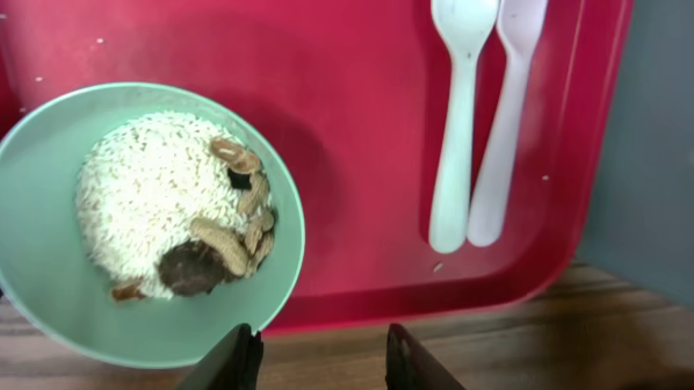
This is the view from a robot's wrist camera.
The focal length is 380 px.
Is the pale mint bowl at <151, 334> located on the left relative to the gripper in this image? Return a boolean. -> true
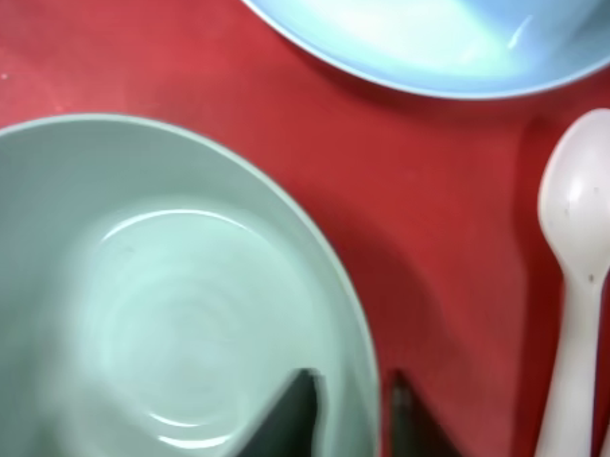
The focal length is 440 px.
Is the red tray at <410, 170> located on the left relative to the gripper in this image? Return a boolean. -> false
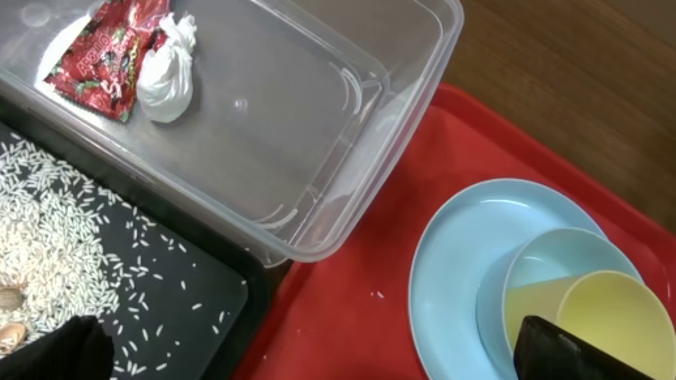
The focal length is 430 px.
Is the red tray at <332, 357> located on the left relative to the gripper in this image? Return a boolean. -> false
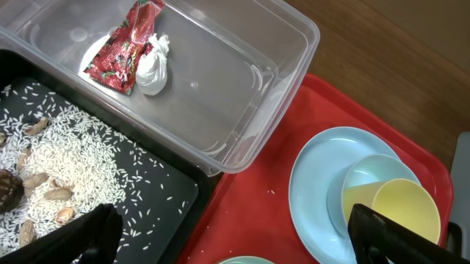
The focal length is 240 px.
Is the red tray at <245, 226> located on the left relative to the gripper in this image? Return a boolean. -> false
